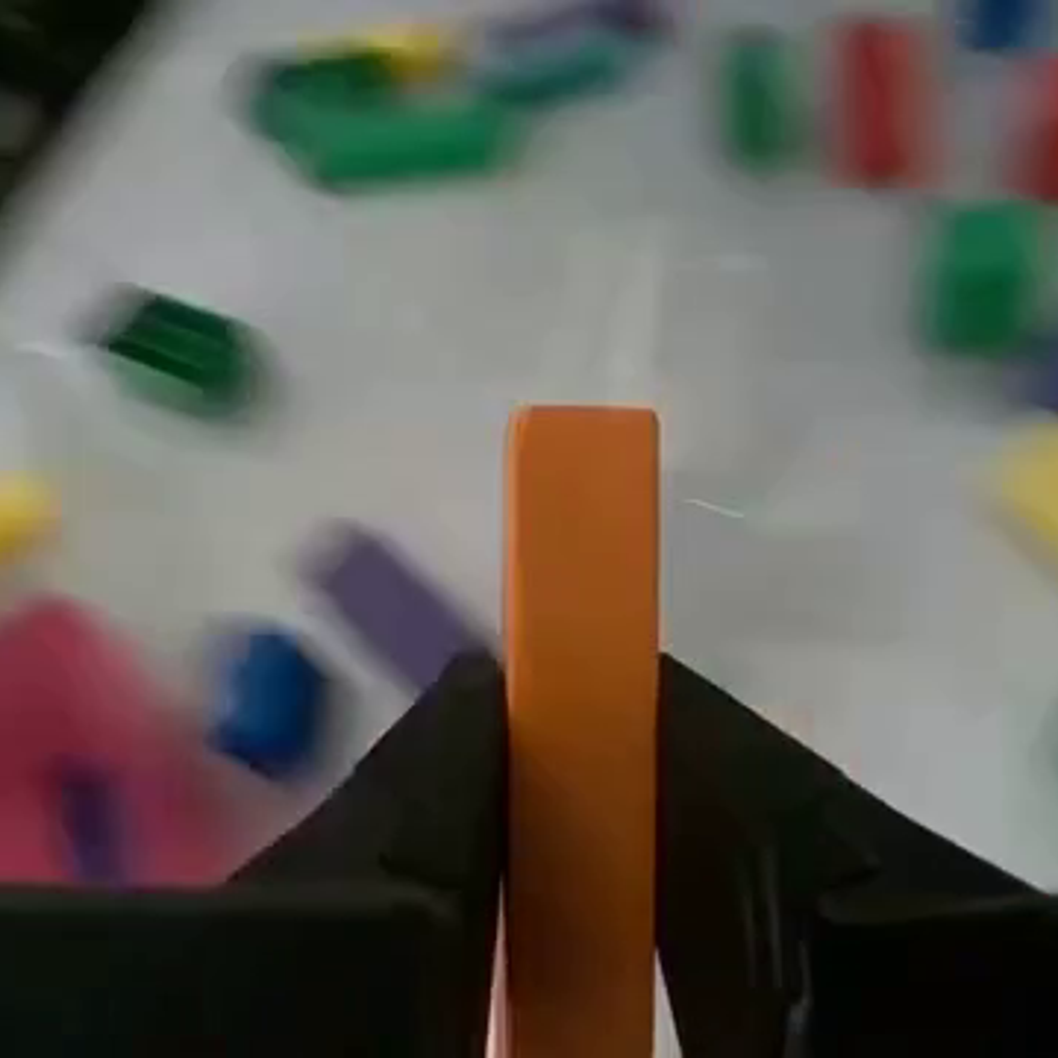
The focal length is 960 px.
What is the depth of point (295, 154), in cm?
43.6
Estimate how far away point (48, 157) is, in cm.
49.2
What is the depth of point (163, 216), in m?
0.440
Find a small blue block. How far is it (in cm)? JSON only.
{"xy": [271, 718], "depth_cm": 23.6}
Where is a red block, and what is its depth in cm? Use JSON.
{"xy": [880, 89], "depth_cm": 32.5}
